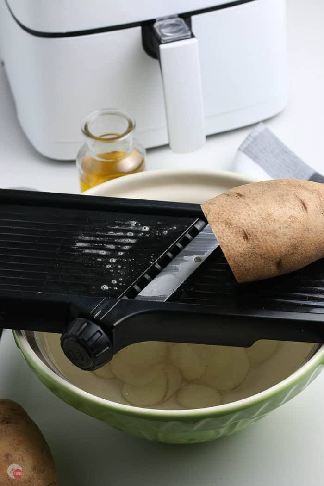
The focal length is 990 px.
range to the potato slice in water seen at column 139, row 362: 80.1 cm.
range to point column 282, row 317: 69.9 cm.
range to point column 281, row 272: 72.2 cm.
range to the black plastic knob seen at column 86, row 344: 68.7 cm.
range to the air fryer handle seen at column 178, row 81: 91.7 cm.
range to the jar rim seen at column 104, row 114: 96.5 cm.
